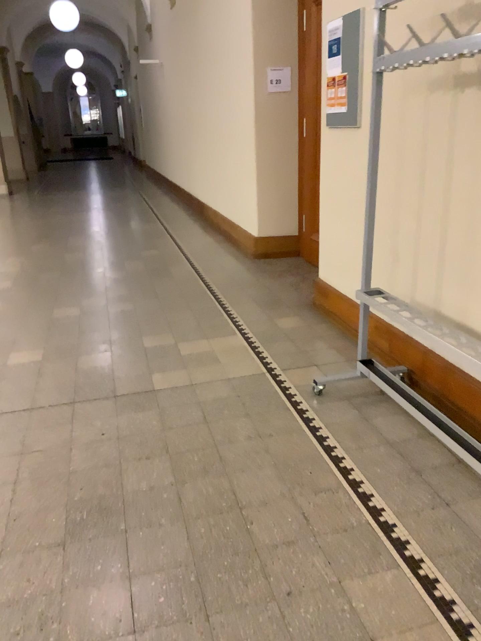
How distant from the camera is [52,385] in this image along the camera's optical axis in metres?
2.83

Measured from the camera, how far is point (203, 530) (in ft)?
5.88

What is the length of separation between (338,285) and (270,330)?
0.59 m

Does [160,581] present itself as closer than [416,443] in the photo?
Yes

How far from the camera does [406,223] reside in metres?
2.67

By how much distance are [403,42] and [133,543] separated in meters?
2.21

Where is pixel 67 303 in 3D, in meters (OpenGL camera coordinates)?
(-1.32, 0.08, -4.10)

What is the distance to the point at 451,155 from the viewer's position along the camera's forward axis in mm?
2258

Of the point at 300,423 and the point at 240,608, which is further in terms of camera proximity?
the point at 300,423

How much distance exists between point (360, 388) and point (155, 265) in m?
2.78

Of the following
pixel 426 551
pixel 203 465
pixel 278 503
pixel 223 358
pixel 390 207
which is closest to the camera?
pixel 426 551

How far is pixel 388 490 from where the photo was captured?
6.39 feet

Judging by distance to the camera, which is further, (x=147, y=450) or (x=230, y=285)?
(x=230, y=285)

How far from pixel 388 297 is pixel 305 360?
60cm

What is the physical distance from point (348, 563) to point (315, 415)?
87 centimetres

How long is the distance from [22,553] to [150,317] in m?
2.15

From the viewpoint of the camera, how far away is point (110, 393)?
2.72 m

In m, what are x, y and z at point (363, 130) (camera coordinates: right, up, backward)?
(0.65, 0.97, -2.83)

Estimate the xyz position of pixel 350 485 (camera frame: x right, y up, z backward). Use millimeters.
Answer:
(413, -639, -1986)

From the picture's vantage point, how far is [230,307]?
3895 mm

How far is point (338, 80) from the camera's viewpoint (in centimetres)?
318

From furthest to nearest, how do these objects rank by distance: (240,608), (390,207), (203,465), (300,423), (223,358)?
(223,358)
(390,207)
(300,423)
(203,465)
(240,608)

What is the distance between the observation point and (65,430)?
240 cm
